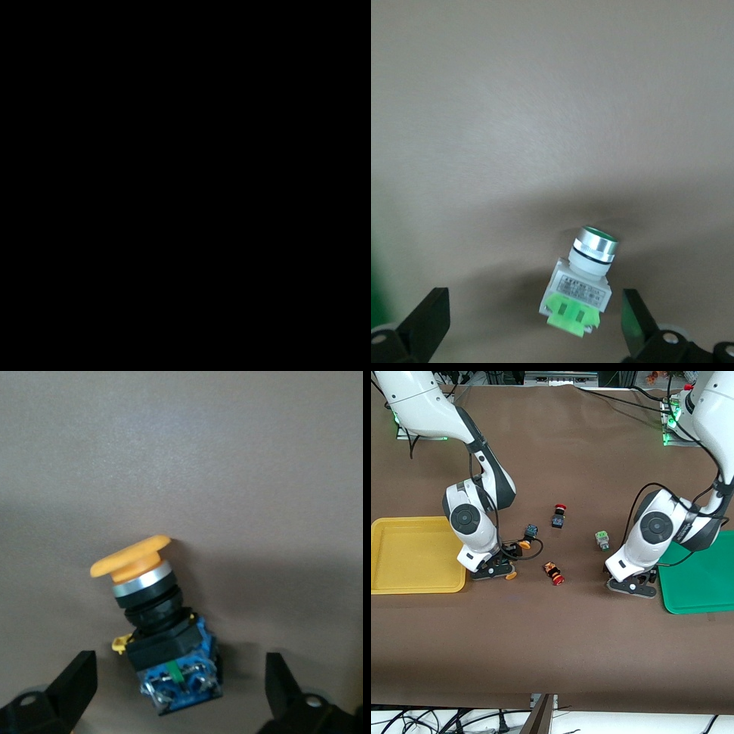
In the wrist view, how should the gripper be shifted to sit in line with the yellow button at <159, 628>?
left: 9 millimetres; up: 31 millimetres
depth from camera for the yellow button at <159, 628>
128 millimetres
